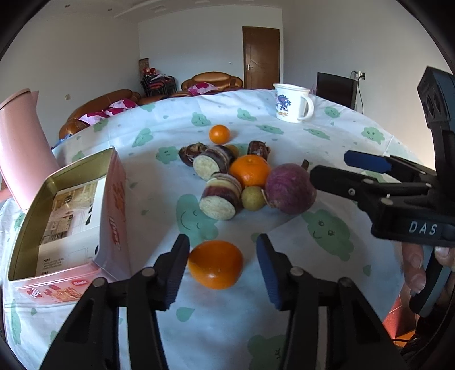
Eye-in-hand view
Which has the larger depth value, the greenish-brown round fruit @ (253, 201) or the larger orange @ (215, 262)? I'd go with the greenish-brown round fruit.
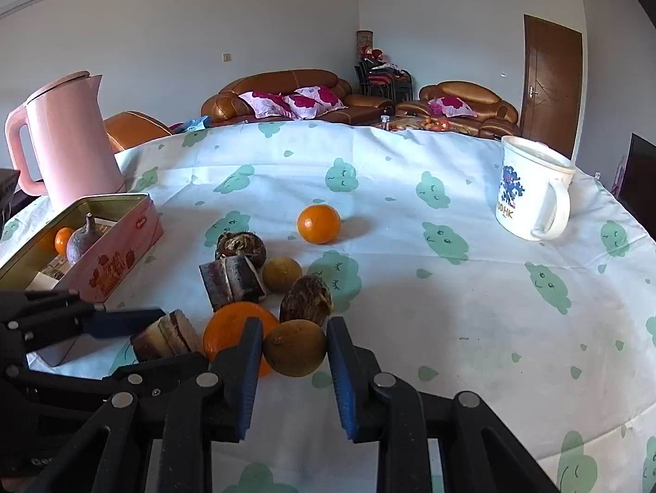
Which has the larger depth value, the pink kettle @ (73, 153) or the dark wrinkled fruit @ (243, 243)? I'd go with the pink kettle.
